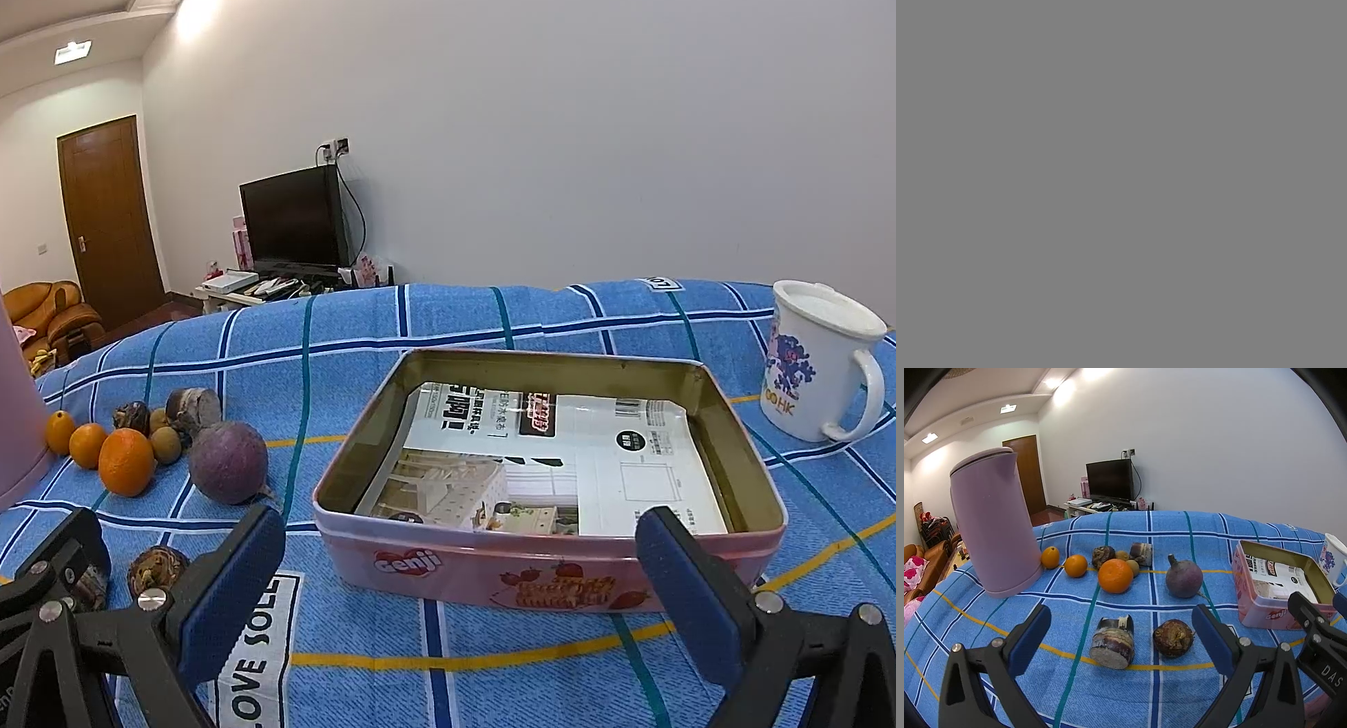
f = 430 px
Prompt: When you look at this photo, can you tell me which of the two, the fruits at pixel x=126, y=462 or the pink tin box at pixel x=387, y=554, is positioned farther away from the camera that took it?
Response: The fruits.

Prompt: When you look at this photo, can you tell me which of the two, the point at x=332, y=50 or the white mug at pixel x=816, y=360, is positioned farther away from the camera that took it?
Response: The point at x=332, y=50.

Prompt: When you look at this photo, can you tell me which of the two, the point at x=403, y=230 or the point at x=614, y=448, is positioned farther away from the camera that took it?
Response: The point at x=403, y=230.

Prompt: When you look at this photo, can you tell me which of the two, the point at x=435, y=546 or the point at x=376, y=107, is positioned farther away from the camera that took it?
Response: The point at x=376, y=107.

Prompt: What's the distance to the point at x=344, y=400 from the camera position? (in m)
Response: 0.306 metres.

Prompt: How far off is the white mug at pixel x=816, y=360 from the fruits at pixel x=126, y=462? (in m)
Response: 0.465 metres.

